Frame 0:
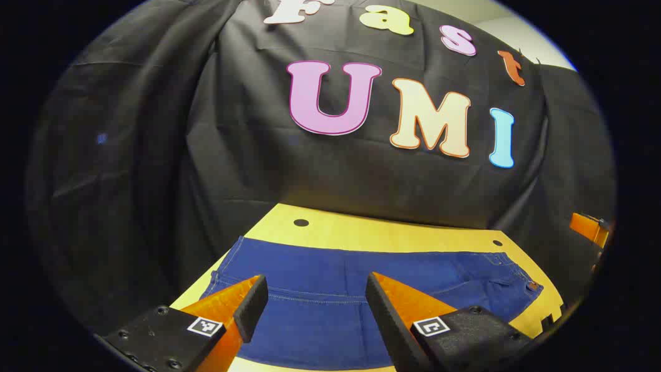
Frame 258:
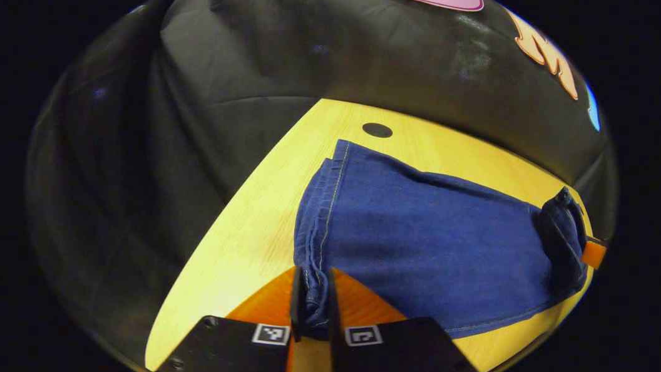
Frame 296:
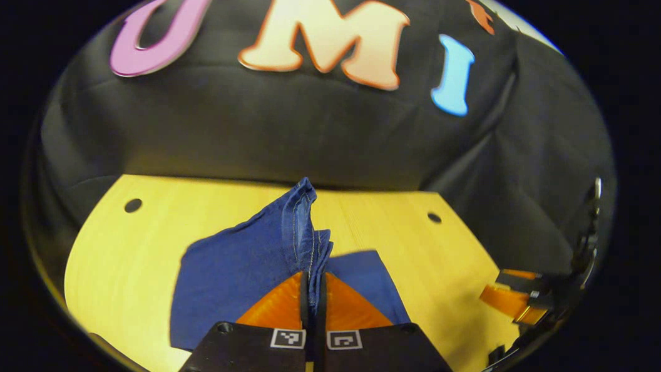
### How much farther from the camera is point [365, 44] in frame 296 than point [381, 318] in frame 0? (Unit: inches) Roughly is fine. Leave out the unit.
8

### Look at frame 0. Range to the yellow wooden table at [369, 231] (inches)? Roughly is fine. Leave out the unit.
23

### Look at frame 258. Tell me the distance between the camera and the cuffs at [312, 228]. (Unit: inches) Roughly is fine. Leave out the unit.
6

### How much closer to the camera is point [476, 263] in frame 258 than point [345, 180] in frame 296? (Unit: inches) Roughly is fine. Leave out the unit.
15

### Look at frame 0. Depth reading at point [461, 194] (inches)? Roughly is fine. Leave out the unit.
25

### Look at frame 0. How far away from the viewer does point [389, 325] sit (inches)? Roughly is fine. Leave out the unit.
3

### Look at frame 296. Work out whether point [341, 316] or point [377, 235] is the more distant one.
point [377, 235]

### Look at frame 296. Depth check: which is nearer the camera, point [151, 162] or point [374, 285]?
point [374, 285]

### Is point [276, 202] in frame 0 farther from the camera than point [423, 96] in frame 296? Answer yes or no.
Yes

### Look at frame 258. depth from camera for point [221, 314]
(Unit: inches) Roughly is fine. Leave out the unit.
4

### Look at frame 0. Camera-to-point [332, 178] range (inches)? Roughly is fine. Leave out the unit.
25

